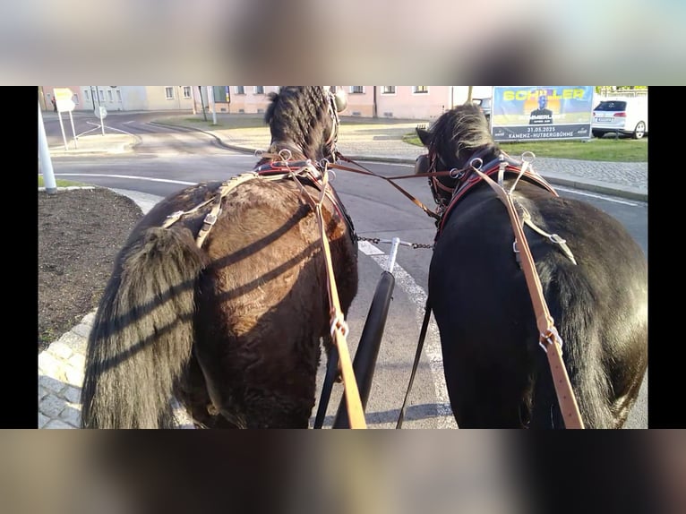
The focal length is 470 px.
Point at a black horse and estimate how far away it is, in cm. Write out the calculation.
Position in the image: (229, 290)
Opposite edges: (138, 427), (342, 97)
Span in pixels = √((342 − 138)² + (427 − 97)²) = 388 px
Physical span ≈ 122.5 cm
Distance from the camera = focal length × physical span ÷ span in pixels = 470 × 122.5 ÷ 388 = 148.4 cm
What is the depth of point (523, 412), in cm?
138.2
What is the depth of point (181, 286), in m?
1.379
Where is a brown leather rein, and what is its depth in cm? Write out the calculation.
Position in the image: (527, 263)
Opposite edges: (454, 169), (578, 427)
Span in pixels = √((578 − 454)² + (427 − 169)²) = 286 px
Physical span ≈ 74.7 cm
Distance from the camera = focal length × physical span ÷ span in pixels = 470 × 74.7 ÷ 286 = 122.8 cm
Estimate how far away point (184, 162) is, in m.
2.047
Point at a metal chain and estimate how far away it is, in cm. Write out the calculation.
Position in the image: (389, 241)
Opposite edges: (355, 236), (433, 247)
Span in pixels = √((433 − 355)² + (247 − 236)²) = 79 px
Physical span ≈ 38.1 cm
Distance from the camera = focal length × physical span ÷ span in pixels = 470 × 38.1 ÷ 79 = 226.7 cm
